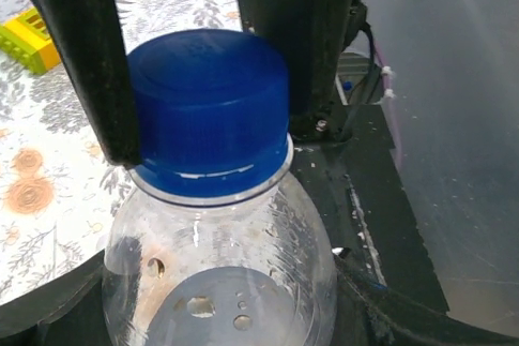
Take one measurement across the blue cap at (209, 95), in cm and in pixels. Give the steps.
Physical span ~ 3.2 cm
Edge pixels: (205, 29), (216, 196)
Span in pixels = sqrt((216 - 205)**2 + (196 - 29)**2) = 167 px
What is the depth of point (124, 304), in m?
0.096
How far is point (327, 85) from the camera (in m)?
0.071
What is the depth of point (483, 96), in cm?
51.2
